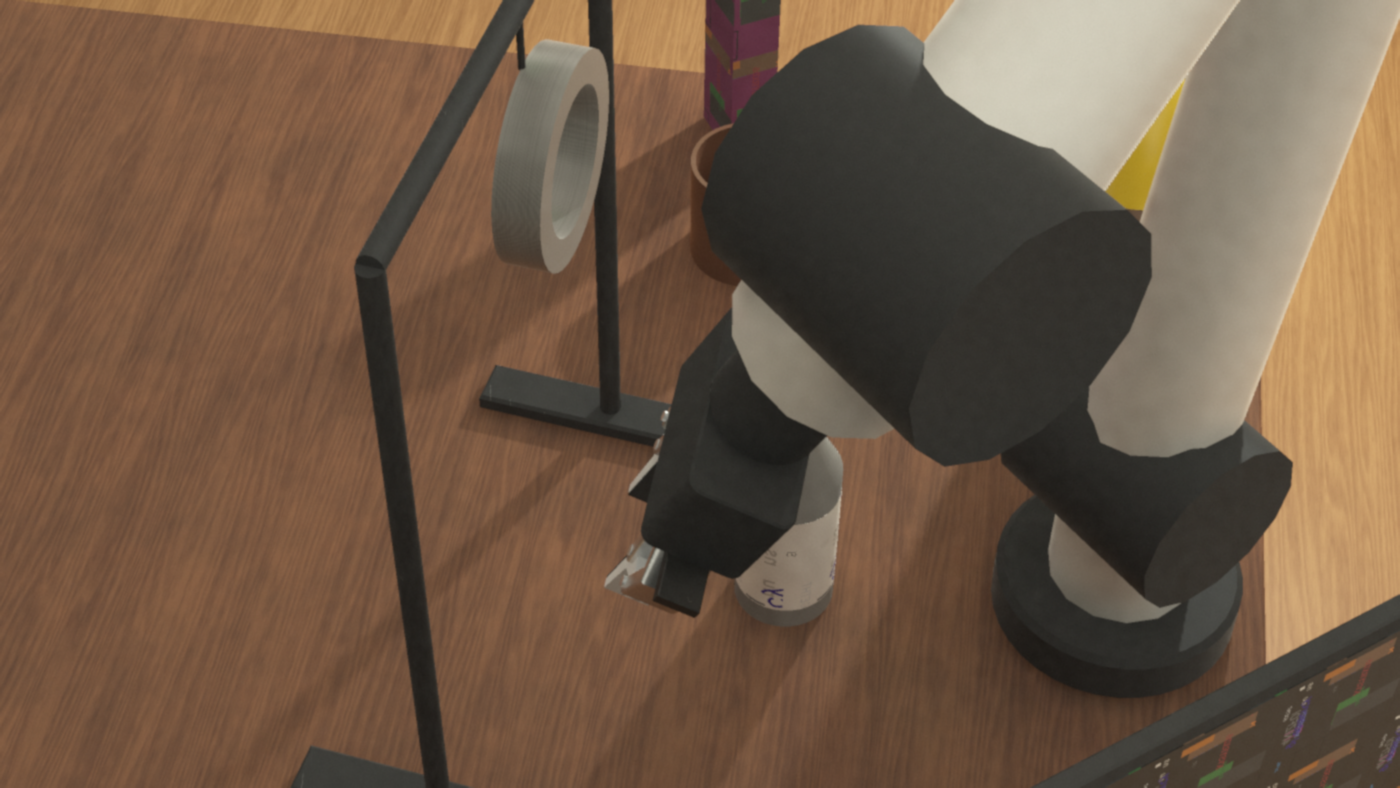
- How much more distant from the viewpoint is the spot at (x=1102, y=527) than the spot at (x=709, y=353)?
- 0.29 m
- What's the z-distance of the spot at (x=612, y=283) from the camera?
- 1.33 m
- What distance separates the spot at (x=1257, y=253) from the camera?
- 1.09 m
